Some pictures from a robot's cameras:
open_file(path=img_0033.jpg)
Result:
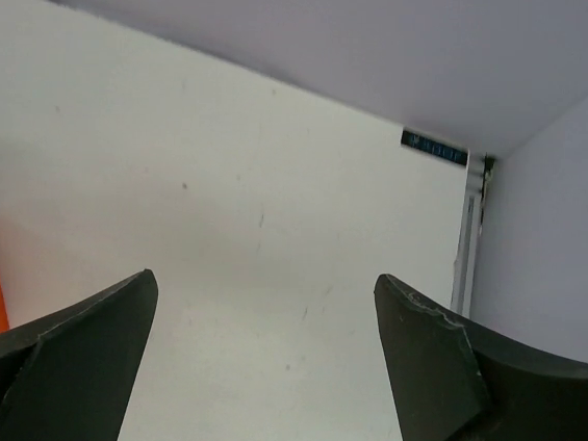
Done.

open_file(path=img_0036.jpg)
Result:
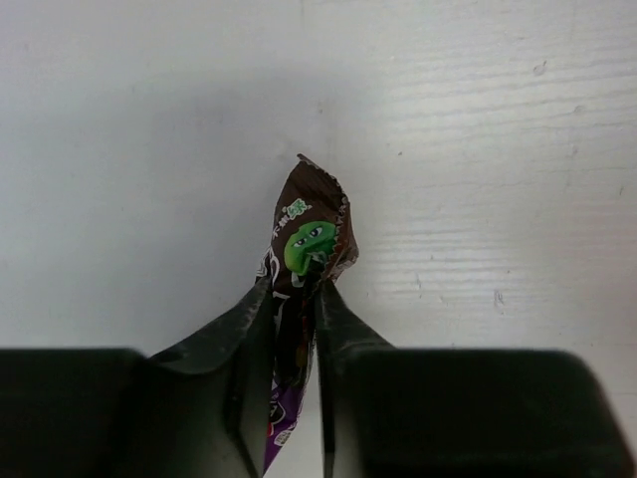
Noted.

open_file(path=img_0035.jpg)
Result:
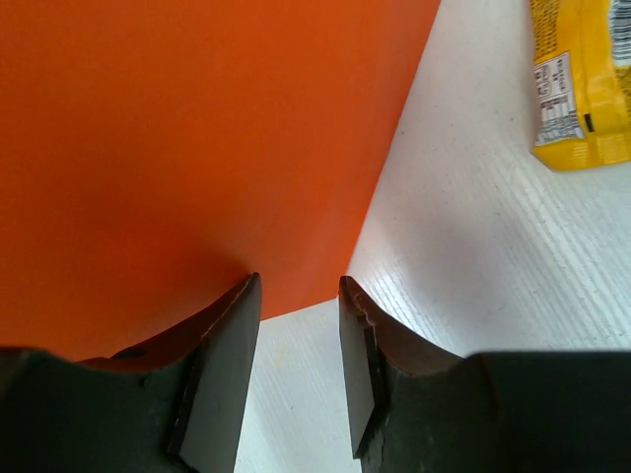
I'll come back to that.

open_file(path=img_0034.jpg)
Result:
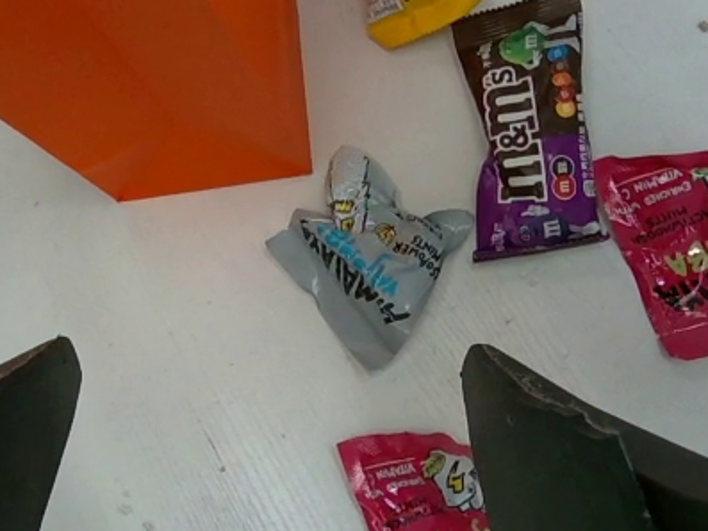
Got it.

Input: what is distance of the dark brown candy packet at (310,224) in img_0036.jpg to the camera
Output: Roughly 0.124 m from the viewpoint.
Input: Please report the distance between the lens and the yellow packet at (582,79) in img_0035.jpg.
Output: Close to 0.163 m.
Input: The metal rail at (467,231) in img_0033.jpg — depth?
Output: About 0.629 m.
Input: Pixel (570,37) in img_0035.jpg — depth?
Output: Looks like 0.166 m.
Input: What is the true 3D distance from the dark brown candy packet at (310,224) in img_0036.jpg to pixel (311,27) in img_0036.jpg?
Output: My estimate is 0.065 m.
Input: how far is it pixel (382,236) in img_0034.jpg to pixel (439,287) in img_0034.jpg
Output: About 0.040 m apart.
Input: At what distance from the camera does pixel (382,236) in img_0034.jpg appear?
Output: Its depth is about 0.341 m.
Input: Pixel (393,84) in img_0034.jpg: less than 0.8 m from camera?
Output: yes
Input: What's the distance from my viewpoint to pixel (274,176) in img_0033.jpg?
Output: 0.591 m or so.
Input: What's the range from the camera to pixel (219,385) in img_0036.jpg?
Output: It's roughly 0.059 m from the lens.
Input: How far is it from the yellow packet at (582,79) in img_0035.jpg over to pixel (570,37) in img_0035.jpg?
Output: Close to 0.019 m.
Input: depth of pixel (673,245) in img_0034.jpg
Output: 0.337 m from the camera.
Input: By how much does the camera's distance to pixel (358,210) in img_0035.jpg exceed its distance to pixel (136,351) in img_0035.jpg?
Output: The gap is 0.153 m.
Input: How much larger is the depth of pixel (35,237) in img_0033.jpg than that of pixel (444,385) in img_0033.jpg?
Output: Close to 0.405 m.
